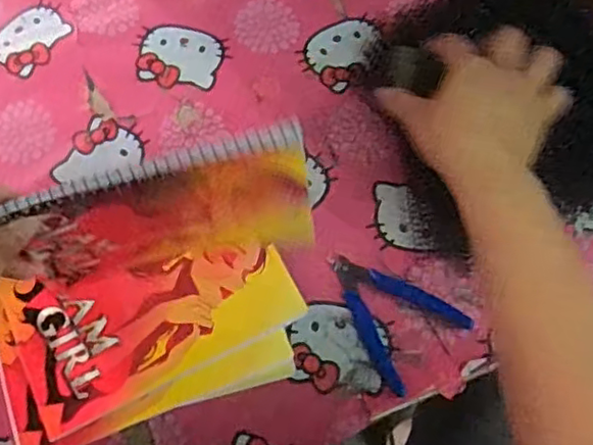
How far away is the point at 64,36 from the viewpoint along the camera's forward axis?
25.31 inches

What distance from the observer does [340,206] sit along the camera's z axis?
571 mm

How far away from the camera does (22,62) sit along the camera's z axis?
63.2 centimetres

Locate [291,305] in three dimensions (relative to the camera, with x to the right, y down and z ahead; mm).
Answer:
(-4, 61, 480)

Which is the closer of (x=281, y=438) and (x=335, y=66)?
(x=281, y=438)

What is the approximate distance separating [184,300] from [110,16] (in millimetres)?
328

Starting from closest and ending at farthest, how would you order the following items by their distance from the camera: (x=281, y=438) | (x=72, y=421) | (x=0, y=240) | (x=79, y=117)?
(x=0, y=240)
(x=72, y=421)
(x=281, y=438)
(x=79, y=117)

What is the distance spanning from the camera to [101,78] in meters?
0.62

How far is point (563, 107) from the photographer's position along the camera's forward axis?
0.47 metres

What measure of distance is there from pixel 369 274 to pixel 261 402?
0.443 feet

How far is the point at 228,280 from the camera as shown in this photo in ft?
1.59

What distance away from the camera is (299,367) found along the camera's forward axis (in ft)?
1.71

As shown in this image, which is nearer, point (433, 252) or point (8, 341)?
point (8, 341)

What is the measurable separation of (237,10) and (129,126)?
161 mm

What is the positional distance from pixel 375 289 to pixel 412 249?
4.9 cm

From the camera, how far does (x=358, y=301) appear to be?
0.54m

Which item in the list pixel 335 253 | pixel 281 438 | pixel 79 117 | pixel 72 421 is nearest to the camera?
pixel 72 421

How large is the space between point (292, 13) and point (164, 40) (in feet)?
0.42

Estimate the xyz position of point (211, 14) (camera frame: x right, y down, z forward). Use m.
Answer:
(-0.084, -0.205, 0.648)

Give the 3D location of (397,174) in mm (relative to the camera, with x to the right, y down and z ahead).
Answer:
(89, -43, 580)

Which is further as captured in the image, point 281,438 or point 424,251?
point 424,251

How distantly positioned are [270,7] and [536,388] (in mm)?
445

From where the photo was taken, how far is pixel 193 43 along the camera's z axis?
2.089 feet
